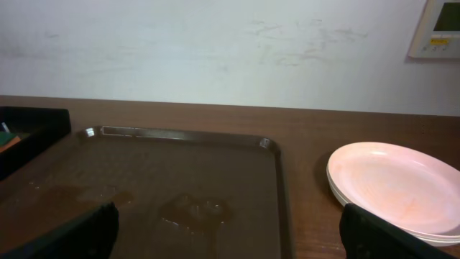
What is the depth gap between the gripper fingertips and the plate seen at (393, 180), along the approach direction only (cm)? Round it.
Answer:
around 22 centimeters
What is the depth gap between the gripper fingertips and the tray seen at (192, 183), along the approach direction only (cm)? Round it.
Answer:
around 22 centimeters
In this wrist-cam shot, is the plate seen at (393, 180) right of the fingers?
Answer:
yes
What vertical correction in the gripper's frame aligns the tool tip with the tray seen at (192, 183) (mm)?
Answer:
down by 154 millimeters
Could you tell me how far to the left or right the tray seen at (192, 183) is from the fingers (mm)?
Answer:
left by 56 millimeters
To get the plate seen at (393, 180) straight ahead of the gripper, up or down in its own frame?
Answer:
down
